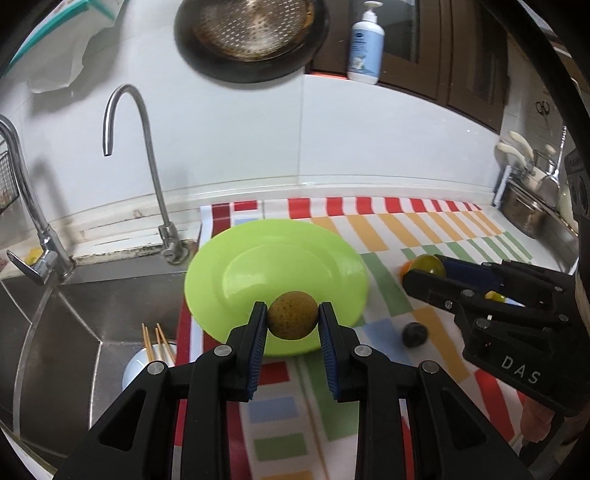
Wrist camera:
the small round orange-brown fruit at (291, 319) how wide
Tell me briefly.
Around 0.026 meters, I'd say.
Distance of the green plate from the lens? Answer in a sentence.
I'd say 0.297 meters.
